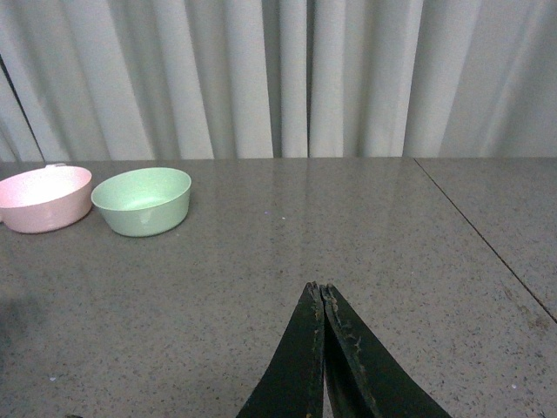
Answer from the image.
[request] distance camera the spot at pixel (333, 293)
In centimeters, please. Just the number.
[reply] 9.1
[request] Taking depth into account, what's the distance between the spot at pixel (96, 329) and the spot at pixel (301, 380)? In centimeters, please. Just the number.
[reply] 28.9
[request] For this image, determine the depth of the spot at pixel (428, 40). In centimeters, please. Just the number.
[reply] 55.0
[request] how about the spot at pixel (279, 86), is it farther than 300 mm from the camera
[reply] yes
